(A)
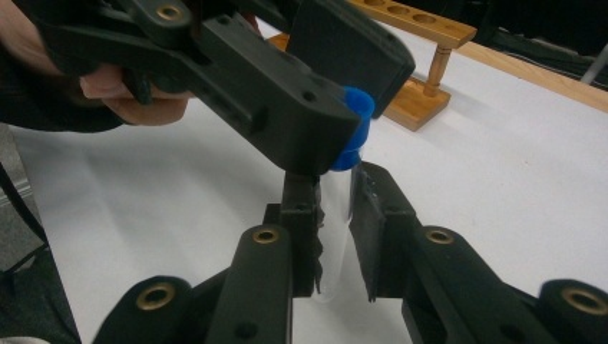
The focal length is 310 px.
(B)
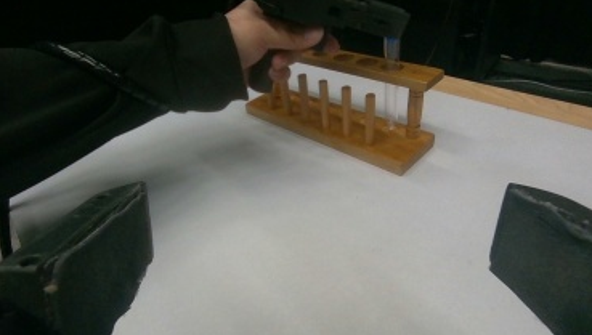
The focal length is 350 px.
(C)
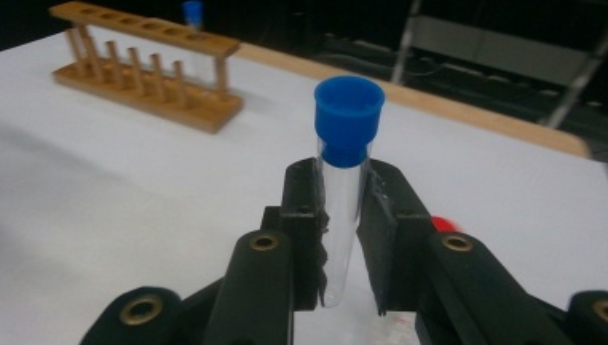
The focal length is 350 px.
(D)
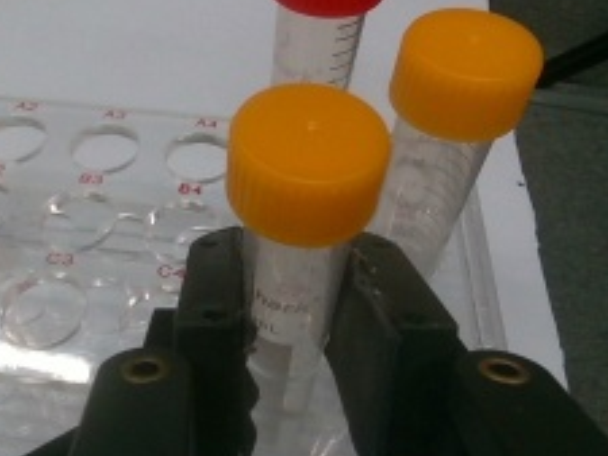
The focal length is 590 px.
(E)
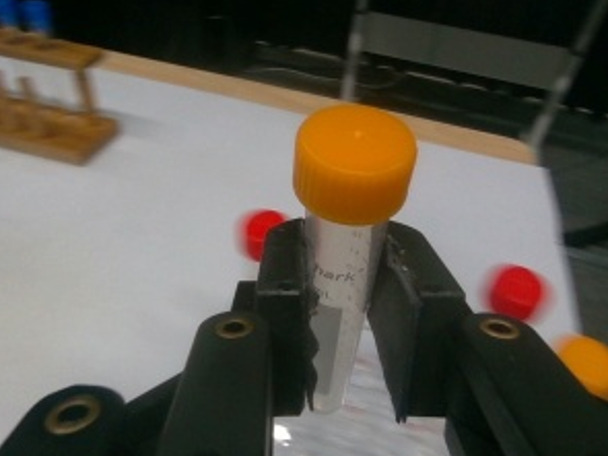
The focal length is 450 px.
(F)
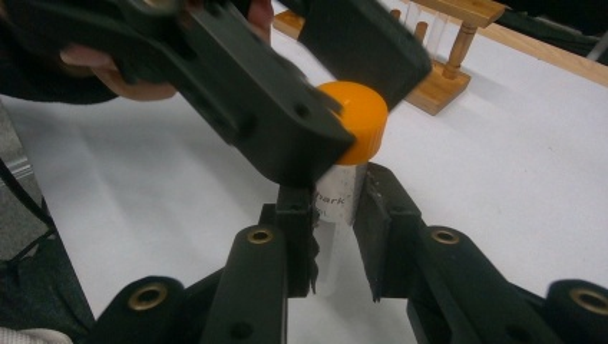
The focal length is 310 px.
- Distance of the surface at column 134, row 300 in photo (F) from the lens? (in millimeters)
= 56
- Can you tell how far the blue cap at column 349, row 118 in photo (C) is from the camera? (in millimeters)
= 64
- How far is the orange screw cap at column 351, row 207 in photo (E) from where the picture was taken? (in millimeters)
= 62
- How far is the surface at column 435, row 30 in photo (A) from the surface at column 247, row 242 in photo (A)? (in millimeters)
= 288
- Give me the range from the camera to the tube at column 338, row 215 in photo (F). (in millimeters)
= 93
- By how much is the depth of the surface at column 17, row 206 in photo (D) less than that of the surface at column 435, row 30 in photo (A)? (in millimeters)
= 152
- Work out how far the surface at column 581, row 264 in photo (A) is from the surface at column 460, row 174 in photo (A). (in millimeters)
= 102
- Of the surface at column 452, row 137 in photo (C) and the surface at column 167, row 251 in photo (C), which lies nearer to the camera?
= surface at column 167, row 251 in photo (C)
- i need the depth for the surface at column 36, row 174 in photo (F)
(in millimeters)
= 246
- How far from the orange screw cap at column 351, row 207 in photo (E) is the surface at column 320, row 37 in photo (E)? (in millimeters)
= 2354
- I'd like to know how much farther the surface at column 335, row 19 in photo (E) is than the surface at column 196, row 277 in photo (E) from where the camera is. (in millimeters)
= 1838
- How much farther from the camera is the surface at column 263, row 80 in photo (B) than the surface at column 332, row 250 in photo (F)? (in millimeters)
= 241
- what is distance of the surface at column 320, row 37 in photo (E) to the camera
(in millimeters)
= 2223
